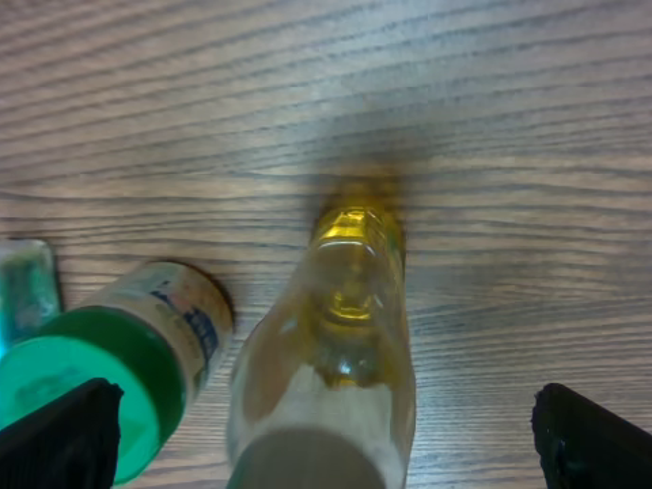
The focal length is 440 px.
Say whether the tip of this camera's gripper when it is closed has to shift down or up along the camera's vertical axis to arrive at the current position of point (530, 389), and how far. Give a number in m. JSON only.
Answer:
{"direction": "down", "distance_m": 0.040}

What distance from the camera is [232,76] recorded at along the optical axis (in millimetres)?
201

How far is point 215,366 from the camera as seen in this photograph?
209 millimetres

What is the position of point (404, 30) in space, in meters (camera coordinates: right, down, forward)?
(0.033, -0.091, 0.186)

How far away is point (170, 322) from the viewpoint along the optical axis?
182 mm

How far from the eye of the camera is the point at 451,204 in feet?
0.67

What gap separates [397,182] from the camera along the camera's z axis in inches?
8.05

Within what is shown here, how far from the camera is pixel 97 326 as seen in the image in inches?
6.37

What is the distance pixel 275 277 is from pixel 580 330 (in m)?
0.15

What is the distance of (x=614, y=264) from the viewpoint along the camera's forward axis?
201 millimetres

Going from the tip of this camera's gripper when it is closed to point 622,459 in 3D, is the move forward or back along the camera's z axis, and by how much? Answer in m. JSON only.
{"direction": "back", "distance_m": 0.029}

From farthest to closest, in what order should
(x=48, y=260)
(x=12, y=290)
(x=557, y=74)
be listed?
(x=48, y=260) → (x=12, y=290) → (x=557, y=74)

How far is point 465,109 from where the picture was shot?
191 mm

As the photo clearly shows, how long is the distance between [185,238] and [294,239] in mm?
57

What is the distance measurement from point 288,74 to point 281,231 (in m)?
0.07

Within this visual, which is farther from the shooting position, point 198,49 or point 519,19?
point 198,49

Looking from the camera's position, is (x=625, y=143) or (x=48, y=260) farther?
(x=48, y=260)

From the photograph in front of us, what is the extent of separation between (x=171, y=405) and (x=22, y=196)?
14.8 centimetres

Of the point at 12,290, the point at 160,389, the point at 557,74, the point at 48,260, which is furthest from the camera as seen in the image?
the point at 48,260

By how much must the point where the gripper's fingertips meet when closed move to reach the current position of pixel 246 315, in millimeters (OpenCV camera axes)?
(-44, 3, 139)

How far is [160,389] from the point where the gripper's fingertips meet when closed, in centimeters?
9.3

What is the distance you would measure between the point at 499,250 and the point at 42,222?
234 millimetres

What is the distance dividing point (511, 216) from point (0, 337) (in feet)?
0.79

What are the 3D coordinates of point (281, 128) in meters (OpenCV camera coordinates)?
(-0.020, -0.054, 0.205)

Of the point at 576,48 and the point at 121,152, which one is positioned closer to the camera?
the point at 576,48

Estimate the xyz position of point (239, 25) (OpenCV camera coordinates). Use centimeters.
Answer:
(-3.8, -9.7, 19.5)

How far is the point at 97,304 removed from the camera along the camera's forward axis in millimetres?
175
